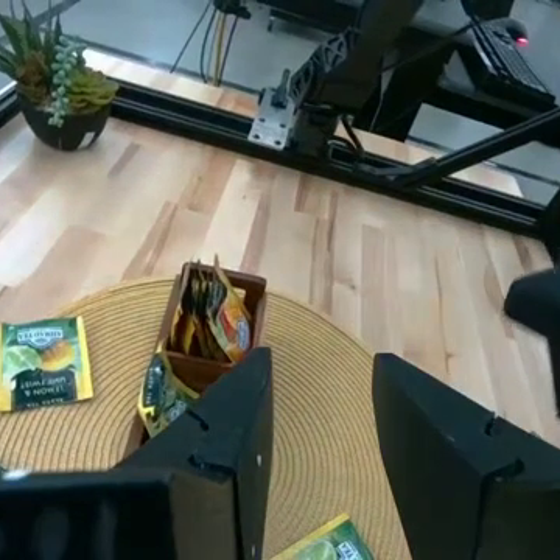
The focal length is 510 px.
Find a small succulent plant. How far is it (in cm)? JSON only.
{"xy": [42, 63], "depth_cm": 52.8}
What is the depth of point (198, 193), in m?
0.59
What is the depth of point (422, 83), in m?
0.94
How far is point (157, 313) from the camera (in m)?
0.45
